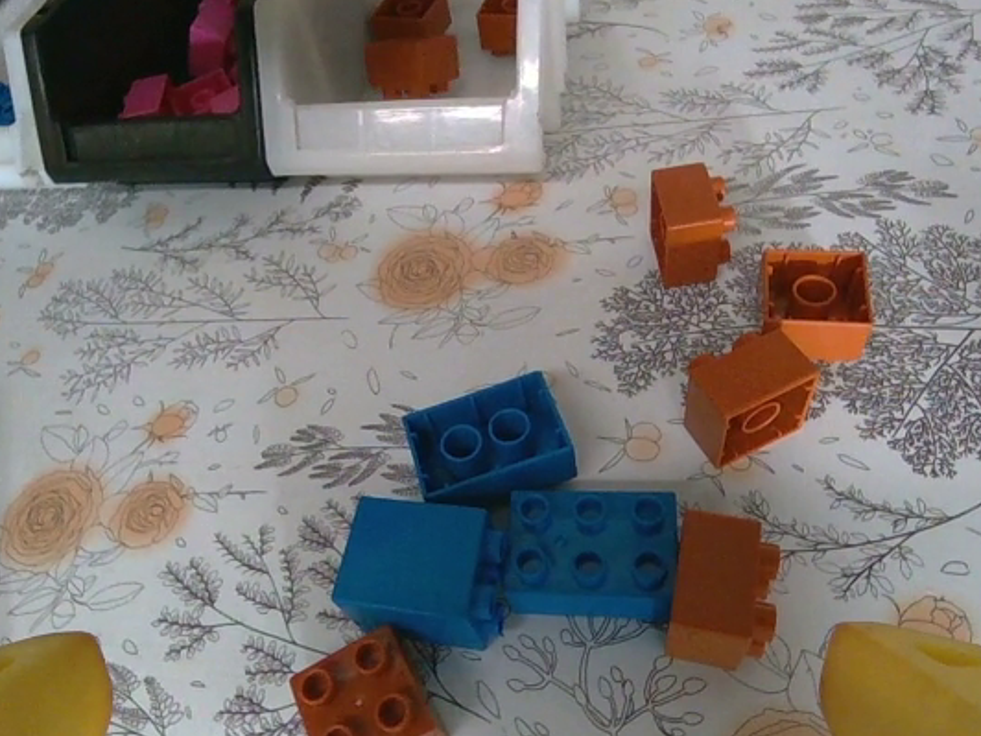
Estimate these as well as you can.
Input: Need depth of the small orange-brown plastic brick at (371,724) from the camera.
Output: 0.186 m
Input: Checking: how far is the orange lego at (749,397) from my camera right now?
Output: 0.204 m
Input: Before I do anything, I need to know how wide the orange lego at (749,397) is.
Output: 0.042 m
